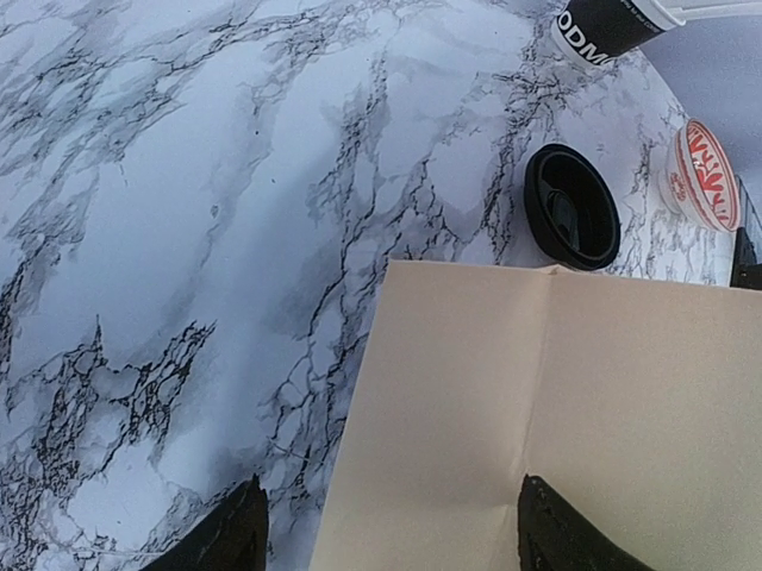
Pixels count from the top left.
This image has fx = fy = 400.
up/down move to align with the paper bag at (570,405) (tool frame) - up: 18 mm
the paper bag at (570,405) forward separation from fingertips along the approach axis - 16 mm
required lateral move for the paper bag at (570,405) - right
